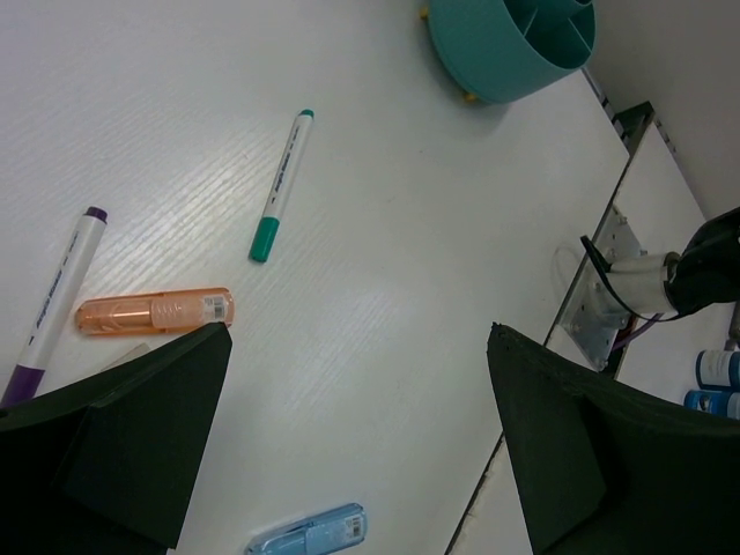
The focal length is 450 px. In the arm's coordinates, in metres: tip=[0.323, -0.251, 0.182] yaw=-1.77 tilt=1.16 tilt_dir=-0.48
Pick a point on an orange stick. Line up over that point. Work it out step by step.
Orange stick: pixel (154, 312)
Going straight down, the gripper lands at: (223, 355)
Error right in the image ≈ -0.044 m
Error up in the image ≈ 0.023 m
Image right, in the arm's axes = (cos(yaw), sin(yaw)) = (cos(-1.77), sin(-1.77)) = (-0.198, -0.980)
Image up, in the arm's axes = (-sin(yaw), cos(yaw)) = (0.980, -0.198)
Move = error right × image right + error up × image up = -0.044 × (-0.198, -0.980) + 0.023 × (0.980, -0.198) = (0.031, 0.039) m
Target = tip + move = (0.323, -0.251) + (0.031, 0.039) = (0.354, -0.212) m
Length of the move = √(0.031² + 0.039²) = 0.050 m
Already lined up (within 0.02 m)? 0.050 ≥ 0.02, so no
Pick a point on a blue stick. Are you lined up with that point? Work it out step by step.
Blue stick: pixel (310, 532)
Going straight down, the gripper lands at: (223, 355)
Error right in the image ≈ 0.063 m
Error up in the image ≈ -0.117 m
Image right, in the arm's axes = (cos(yaw), sin(yaw)) = (cos(-1.77), sin(-1.77)) = (-0.198, -0.980)
Image up, in the arm's axes = (-sin(yaw), cos(yaw)) = (0.980, -0.198)
Move = error right × image right + error up × image up = 0.063 × (-0.198, -0.980) + (-0.117) × (0.980, -0.198) = (-0.127, -0.039) m
Target = tip + move = (0.323, -0.251) + (-0.127, -0.039) = (0.196, -0.290) m
Length of the move = √((-0.127)² + (-0.039)²) = 0.133 m
Lined up (within 0.02 m)? 0.133 ≥ 0.02, so no
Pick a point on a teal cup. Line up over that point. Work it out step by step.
Teal cup: pixel (510, 41)
Going straight down, the gripper lands at: (223, 355)
Error right in the image ≈ 0.190 m
Error up in the image ≈ 0.250 m
Image right, in the arm's axes = (cos(yaw), sin(yaw)) = (cos(-1.77), sin(-1.77)) = (-0.198, -0.980)
Image up, in the arm's axes = (-sin(yaw), cos(yaw)) = (0.980, -0.198)
Move = error right × image right + error up × image up = 0.190 × (-0.198, -0.980) + 0.250 × (0.980, -0.198) = (0.207, -0.236) m
Target = tip + move = (0.323, -0.251) + (0.207, -0.236) = (0.530, -0.487) m
Length of the move = √(0.207² + (-0.236)²) = 0.314 m
Already lined up (within 0.02 m)? 0.314 ≥ 0.02, so no
